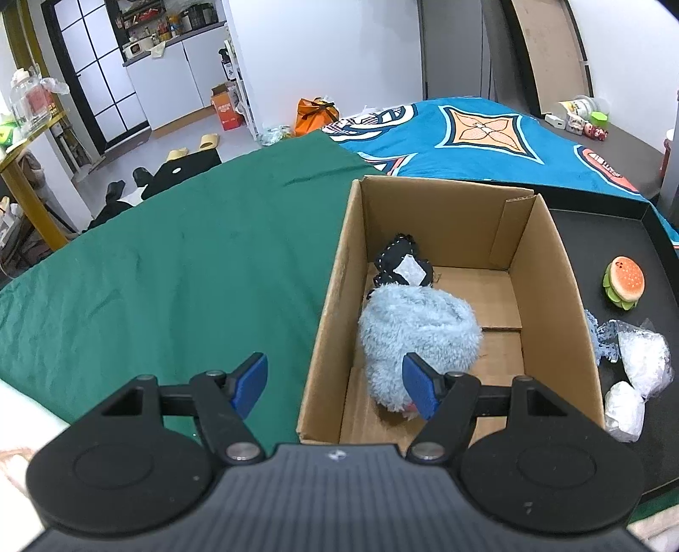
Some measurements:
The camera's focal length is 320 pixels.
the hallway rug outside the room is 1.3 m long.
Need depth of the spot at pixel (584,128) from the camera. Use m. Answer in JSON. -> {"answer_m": 0.505}
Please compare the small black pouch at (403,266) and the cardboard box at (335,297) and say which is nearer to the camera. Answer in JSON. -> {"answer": "cardboard box"}
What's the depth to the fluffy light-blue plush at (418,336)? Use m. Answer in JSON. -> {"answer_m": 0.168}
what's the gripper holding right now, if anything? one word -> nothing
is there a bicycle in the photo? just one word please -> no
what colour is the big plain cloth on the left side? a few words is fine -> dark green
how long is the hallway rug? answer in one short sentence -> the hallway rug is 1.3 m long.
